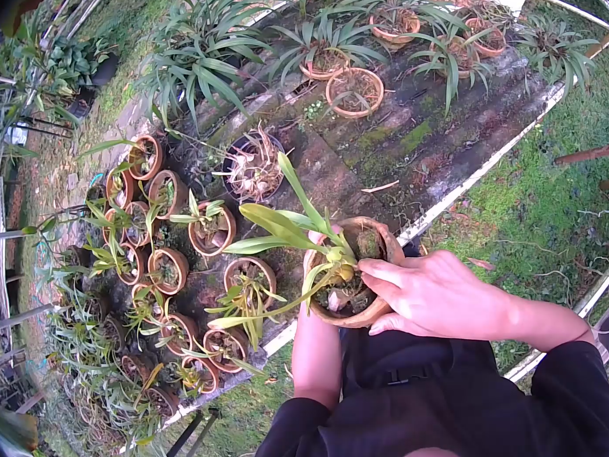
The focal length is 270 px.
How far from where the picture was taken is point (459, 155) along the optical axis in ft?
2.15

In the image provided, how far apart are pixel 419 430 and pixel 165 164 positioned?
3.177 ft

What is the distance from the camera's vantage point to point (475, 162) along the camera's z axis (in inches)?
24.97

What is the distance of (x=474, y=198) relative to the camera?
1.20 metres

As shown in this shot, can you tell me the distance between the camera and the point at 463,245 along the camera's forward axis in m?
1.22

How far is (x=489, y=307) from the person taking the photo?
0.681 ft

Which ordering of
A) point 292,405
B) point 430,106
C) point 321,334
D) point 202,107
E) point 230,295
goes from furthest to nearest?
point 202,107, point 430,106, point 230,295, point 321,334, point 292,405

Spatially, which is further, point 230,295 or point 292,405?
point 230,295

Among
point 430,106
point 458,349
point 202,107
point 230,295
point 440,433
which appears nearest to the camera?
point 440,433

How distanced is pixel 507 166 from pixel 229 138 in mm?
1356

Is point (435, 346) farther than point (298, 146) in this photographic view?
No

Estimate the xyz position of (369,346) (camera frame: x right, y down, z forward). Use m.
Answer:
(0.104, 0.199, 0.415)

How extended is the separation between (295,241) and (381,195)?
1.551 feet

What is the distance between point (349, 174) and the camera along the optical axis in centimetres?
71.8

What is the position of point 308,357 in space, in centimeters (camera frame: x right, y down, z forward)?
(-0.1, 20.6, 40.1)

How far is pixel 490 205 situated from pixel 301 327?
126.1cm

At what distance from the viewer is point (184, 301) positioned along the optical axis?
2.835ft

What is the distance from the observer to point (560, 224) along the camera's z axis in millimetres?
1056

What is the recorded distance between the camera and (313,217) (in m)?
0.32

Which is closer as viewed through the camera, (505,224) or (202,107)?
(202,107)

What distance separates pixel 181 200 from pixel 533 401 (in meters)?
0.91

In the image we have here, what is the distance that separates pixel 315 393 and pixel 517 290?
141.1 cm

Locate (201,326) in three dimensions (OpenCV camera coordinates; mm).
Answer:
(-376, 336, 865)
